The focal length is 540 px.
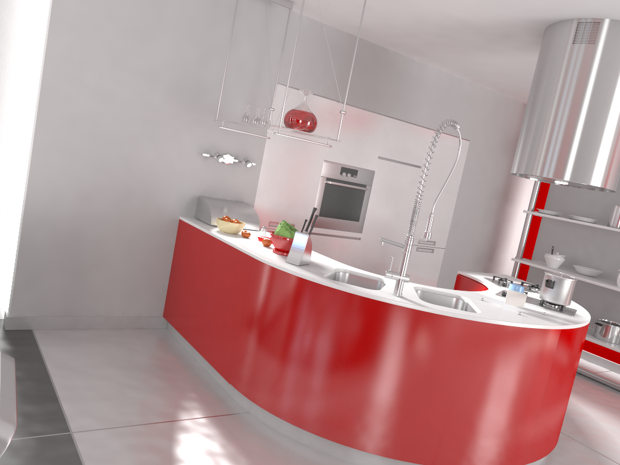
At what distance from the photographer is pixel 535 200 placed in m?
5.72

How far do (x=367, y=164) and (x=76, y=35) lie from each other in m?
2.61

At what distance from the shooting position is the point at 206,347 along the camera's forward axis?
3.46m

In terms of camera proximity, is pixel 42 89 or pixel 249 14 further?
pixel 249 14

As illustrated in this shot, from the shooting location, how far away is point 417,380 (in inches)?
103

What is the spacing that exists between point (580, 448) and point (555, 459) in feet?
1.17

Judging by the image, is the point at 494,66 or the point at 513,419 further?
the point at 494,66

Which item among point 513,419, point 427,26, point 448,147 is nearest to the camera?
point 513,419

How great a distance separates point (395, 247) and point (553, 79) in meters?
2.44

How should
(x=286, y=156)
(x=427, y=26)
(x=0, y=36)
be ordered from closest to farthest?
(x=0, y=36), (x=427, y=26), (x=286, y=156)

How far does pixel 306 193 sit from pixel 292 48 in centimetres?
119

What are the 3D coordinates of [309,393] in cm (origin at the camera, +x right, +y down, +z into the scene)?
(0, 83, 277)

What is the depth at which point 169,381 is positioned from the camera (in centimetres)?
326

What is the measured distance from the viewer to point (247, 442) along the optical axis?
2.74 m

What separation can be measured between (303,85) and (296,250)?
6.22 ft

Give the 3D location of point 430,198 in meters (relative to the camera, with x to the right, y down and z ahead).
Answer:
(1.24, -0.35, 5.50)

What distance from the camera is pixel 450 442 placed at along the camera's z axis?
8.76 feet

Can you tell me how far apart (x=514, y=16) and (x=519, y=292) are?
1738 millimetres

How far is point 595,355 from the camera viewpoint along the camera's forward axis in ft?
18.6

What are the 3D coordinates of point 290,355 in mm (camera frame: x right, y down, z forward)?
(-100, 645, 2824)

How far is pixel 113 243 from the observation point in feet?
12.5

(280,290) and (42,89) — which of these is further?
(42,89)

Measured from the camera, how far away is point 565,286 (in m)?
3.19
